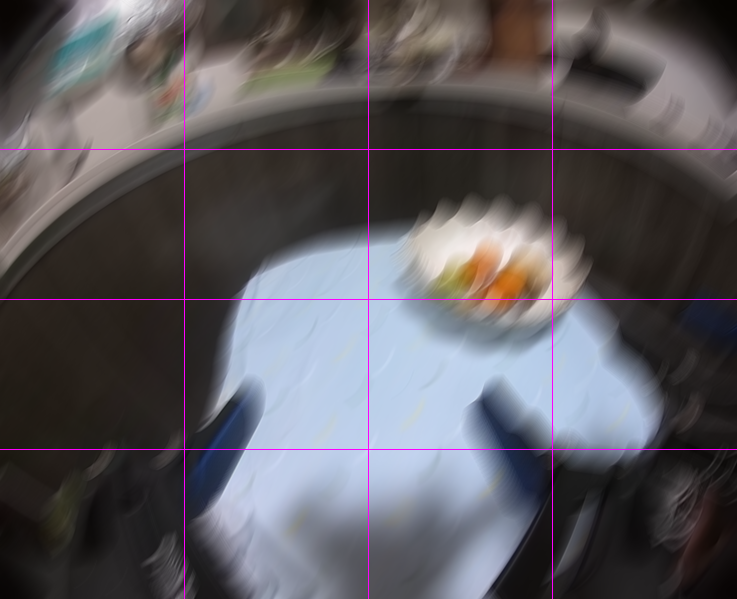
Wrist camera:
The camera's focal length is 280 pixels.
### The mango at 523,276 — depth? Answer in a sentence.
In camera coordinates, the mango at 523,276 has a depth of 376 mm.

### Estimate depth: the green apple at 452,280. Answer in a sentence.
From the lens, the green apple at 452,280 is about 376 mm away.

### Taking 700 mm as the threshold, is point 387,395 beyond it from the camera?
No.

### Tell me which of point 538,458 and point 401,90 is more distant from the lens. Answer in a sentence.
Comparing point 401,90 and point 538,458, the more distant object is point 401,90.

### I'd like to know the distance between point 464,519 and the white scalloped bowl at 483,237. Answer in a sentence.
Between point 464,519 and the white scalloped bowl at 483,237, the distance is 455 mm.

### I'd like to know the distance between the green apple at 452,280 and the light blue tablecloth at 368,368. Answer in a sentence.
Going straight from the green apple at 452,280 to the light blue tablecloth at 368,368 covers 165 mm.

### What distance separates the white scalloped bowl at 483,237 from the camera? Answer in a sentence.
Along the camera's viewing axis, the white scalloped bowl at 483,237 is 483 mm out.

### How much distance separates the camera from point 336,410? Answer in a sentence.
Measured from the camera, point 336,410 is 305 mm away.

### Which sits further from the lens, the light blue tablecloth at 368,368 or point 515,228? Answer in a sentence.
Of point 515,228 and the light blue tablecloth at 368,368, the one farther from the camera is point 515,228.

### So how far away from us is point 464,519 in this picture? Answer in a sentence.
Looking through the camera, point 464,519 is about 200 mm away.

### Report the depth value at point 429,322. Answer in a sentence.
The camera sees point 429,322 at a depth of 388 mm.

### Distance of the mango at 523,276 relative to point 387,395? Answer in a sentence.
The direct distance between point 387,395 and the mango at 523,276 works out to 265 mm.

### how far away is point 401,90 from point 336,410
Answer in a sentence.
Measured in 3D, the distance from point 336,410 to point 401,90 is 721 mm.

